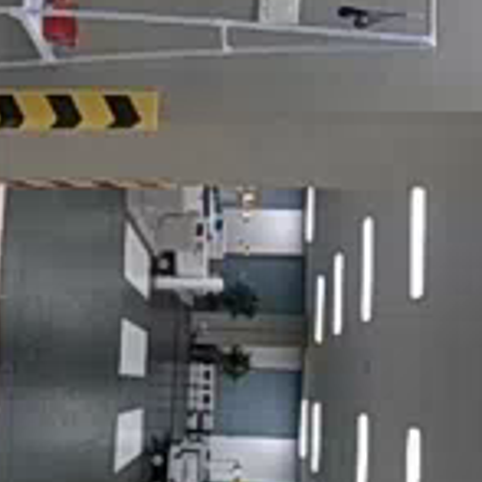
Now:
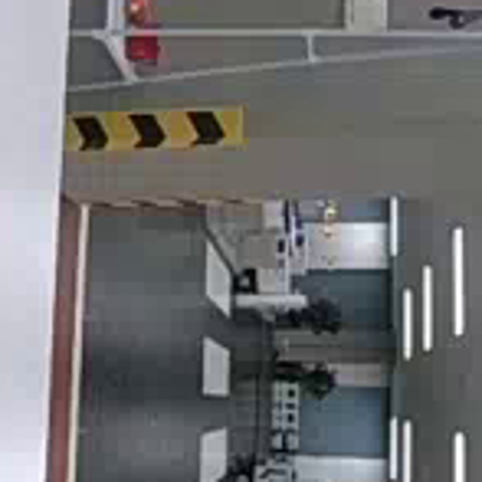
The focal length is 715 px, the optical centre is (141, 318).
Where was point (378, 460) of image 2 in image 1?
[289, 440]
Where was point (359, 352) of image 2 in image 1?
[273, 335]
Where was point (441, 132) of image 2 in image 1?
[345, 127]
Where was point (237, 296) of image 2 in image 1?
[156, 278]
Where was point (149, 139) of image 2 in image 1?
[66, 120]
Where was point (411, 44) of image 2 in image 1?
[318, 40]
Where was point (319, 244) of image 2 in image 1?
[237, 228]
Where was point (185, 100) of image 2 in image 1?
[102, 82]
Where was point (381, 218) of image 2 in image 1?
[298, 205]
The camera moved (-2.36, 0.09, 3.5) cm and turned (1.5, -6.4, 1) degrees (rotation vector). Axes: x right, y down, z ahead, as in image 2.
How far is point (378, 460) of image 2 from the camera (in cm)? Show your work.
Same point in image 1: (289, 440)
Lens distortion: small
Corrected for the turn = (289, 440) rotated by (-1.5, 6.4, -1) degrees = (378, 460)
Parallax in x = 378 - 378 = 0 px, too small to triangulate
Depth by eye ≈ 1017.0 cm
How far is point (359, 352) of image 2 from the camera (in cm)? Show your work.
Same point in image 1: (273, 335)
Lens distortion: small
Corrected for the turn = (273, 335) rotated by (-1.5, 6.4, -1) degrees = (358, 351)
Parallax in x = 358 - 359 = -1 px, too small to triangulate
Depth by eye ≈ 1054.1 cm
